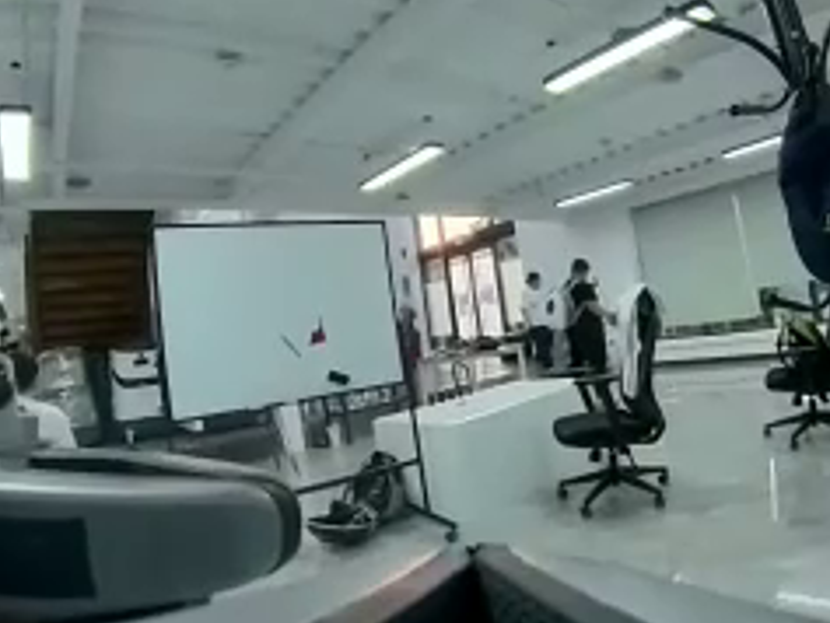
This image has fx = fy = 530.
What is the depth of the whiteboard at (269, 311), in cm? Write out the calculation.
Actual span: about 117.7 cm
Opposite edges: (162, 325), (391, 296)
Apparent span = sqrt((391 - 162)^2 + (325 - 296)^2) = 231 px
Distance = focal length * actual span / apparent span = 530 * 117.7 / 231 = 270.0 cm
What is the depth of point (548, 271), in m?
5.00
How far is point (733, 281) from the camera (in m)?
4.87
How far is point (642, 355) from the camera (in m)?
2.74
